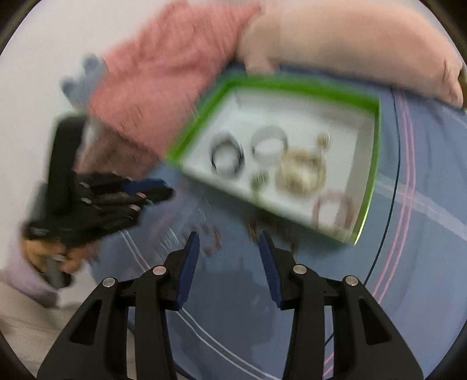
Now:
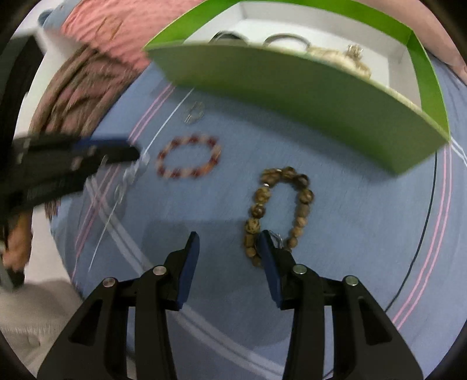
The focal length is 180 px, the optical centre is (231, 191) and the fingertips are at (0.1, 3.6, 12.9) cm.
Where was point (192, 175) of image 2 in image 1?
[206, 253]
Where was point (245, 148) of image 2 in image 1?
[238, 238]
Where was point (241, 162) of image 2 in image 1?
[235, 246]
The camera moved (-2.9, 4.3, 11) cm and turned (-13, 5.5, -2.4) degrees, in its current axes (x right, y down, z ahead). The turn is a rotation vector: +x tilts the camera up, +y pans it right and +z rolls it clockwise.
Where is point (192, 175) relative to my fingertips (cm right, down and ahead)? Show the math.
Same point in image 1: (206, 253)
Lens distortion: too large to triangulate
Depth by eye ≈ 15.6 cm
Right of the camera = (x − centre x) × depth / focal length = (192 − 231) × 15.6 / 180 = -3.4 cm
Down from the camera = (y − centre y) × depth / focal length = (175 − 191) × 15.6 / 180 = -1.4 cm
Offset = (right, down, depth) − fingertips = (-3.4, -1.4, 15.6) − (0.1, 3.6, 12.9) = (-3.5, -5.0, 2.7) cm
Between the fingers? no
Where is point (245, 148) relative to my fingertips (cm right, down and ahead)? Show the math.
Same point in image 1: (238, 238)
Lens distortion: small
With the camera's turn undone = (238, 238) rotated by (13, -5.5, 2.4) degrees = (220, 196)
Shift in y = 196 − 148 = 48 px
Pixels from centre = 196 − 191 = 5 px
Depth = (focal length × move down − pixels from centre × move ahead) / shift = (180 × 4.3 − 5 × 11) / 48 = (774 − 55) / 48 = 719 / 48 = 15.0 cm
Right of the camera = (x − centre x) × depth / focal length = (245 − 231) × 15.0 / 180 = 1.2 cm
Down from the camera = (y − centre y) × depth / focal length = (148 − 191) × 15.0 / 180 = -3.6 cm
Offset = (right, down, depth) − fingertips = (1.2, -3.6, 15.0) − (0.1, 3.6, 12.9) = (1.1, -7.2, 2.1) cm
Between the fingers? no
